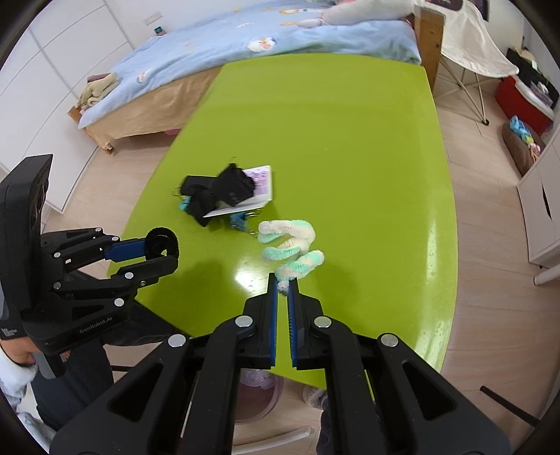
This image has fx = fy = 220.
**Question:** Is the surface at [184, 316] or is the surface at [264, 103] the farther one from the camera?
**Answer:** The surface at [264, 103]

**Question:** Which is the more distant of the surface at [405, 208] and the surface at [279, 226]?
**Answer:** The surface at [405, 208]

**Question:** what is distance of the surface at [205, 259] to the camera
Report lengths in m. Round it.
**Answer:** About 0.22 metres

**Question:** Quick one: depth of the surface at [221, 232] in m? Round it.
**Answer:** About 0.23 metres

